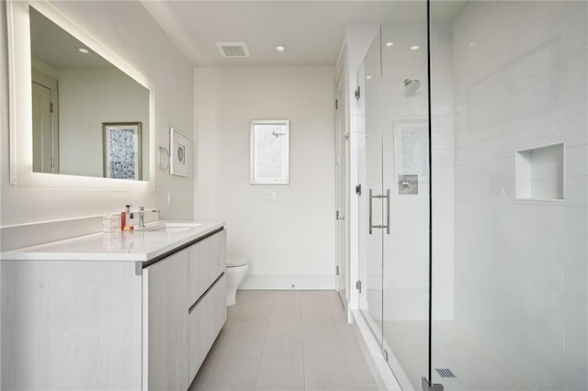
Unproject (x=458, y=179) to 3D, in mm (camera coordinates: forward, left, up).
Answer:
(2158, -1149, 112)

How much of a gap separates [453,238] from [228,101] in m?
2.68

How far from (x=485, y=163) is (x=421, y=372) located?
4.42 ft

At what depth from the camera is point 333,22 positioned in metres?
2.59

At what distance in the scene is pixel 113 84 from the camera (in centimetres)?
191

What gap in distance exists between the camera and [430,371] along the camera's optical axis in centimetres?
138

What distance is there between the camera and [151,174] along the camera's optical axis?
2.43m

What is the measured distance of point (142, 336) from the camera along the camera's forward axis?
3.70 feet

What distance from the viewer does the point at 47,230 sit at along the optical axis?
139cm

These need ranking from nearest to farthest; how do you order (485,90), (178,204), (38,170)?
(38,170), (485,90), (178,204)

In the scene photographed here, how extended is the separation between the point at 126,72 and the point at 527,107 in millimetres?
2434

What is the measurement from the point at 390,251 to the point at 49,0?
2.17 m

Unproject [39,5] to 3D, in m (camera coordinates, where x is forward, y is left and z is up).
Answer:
(1.37, 1.13, 0.84)

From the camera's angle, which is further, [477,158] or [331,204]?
[331,204]

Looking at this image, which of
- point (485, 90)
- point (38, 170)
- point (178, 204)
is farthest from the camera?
point (178, 204)

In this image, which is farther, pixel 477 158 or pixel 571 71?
pixel 477 158

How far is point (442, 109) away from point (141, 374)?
7.61 ft

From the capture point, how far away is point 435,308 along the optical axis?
180 centimetres

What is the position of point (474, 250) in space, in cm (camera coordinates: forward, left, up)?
(211, -123, -37)

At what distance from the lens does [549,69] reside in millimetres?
1530

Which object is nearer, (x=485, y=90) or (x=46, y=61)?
(x=46, y=61)

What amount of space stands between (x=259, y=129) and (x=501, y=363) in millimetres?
2897

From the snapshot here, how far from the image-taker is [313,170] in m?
3.48
